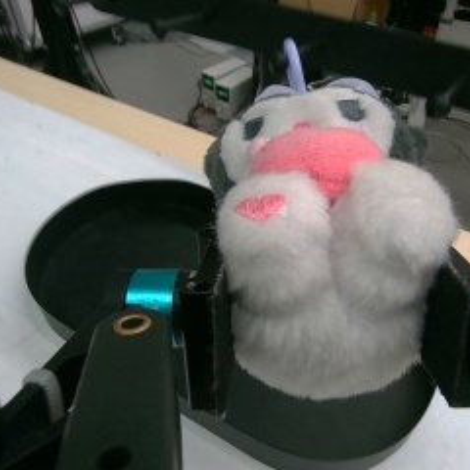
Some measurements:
Query: Please tell me how long the plush toy is. Answer in mm. Digits only.
Result: 68
Query: What gripper opening do I need for the plush toy? Answer in mm. Digits only.
Result: 43
